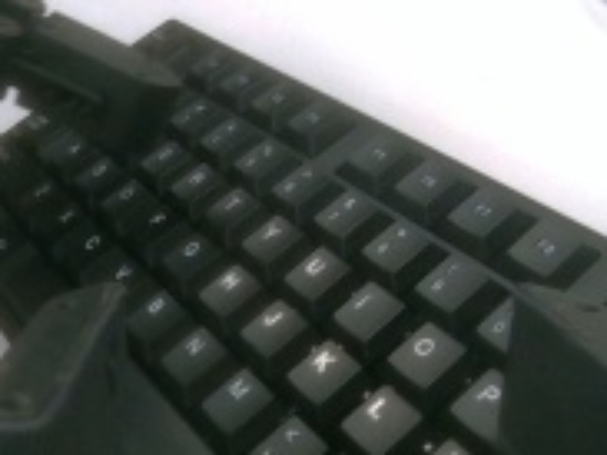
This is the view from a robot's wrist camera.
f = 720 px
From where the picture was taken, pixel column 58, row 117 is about 20 cm away.
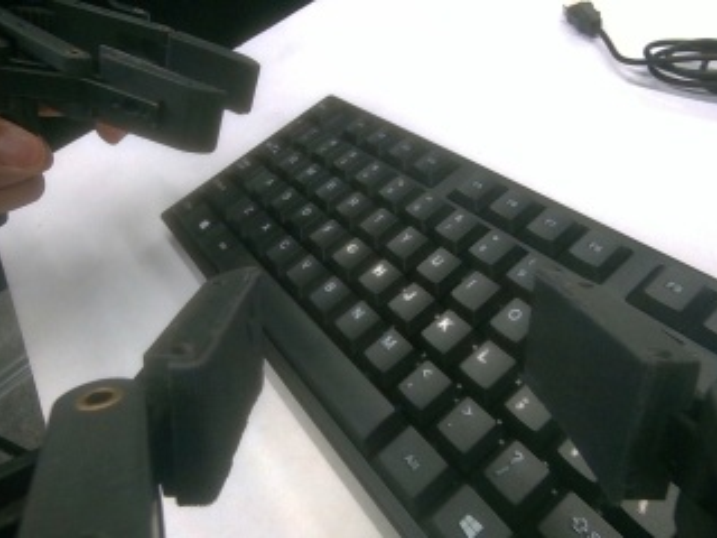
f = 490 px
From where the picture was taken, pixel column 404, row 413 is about 16 cm away.
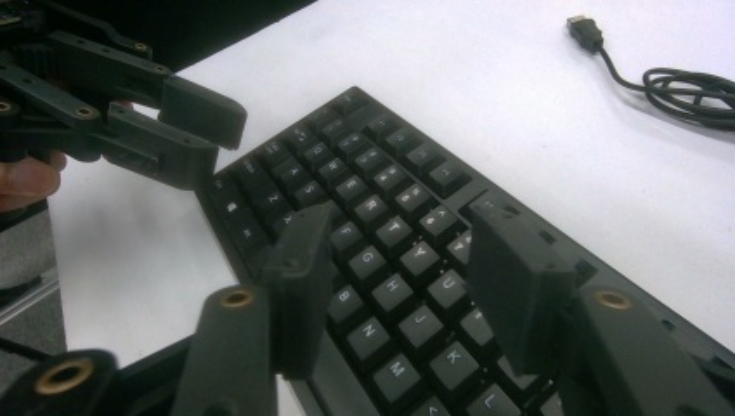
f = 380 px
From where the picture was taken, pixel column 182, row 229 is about 23 cm away.
